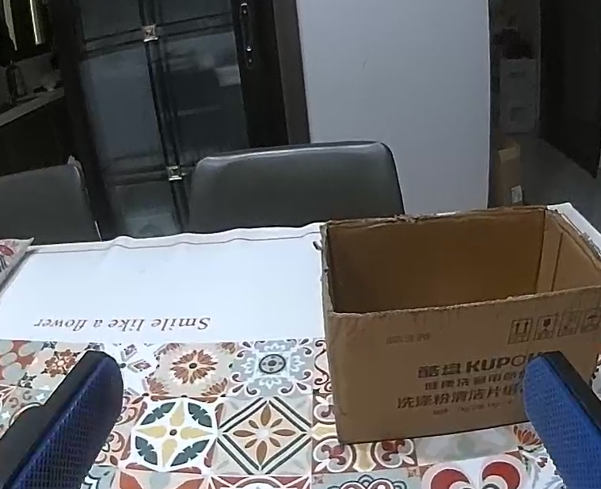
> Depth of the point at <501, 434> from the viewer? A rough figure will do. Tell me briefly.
About 39 centimeters from the camera.
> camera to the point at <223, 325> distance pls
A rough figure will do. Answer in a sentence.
The depth is 59 centimeters.
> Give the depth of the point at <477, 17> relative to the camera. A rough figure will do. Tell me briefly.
131 centimeters, roughly.
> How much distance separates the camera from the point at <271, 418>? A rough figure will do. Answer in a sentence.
It's roughly 45 centimeters from the lens.
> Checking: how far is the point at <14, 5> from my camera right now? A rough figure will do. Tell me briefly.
Roughly 288 centimeters from the viewpoint.
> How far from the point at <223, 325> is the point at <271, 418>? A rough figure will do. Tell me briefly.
Approximately 17 centimeters.
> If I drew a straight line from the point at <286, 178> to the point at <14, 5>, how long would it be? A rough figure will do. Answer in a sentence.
It comes to 338 centimeters.
